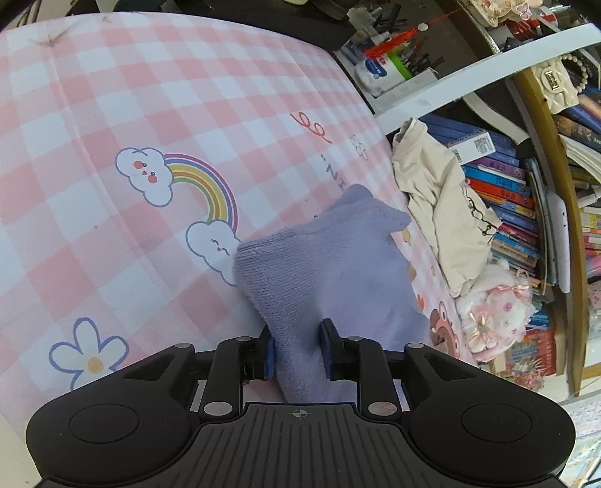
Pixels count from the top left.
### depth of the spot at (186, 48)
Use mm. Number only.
175

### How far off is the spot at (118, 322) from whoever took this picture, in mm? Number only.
104

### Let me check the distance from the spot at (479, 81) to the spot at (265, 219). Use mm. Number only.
449

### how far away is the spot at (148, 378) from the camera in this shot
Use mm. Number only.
74

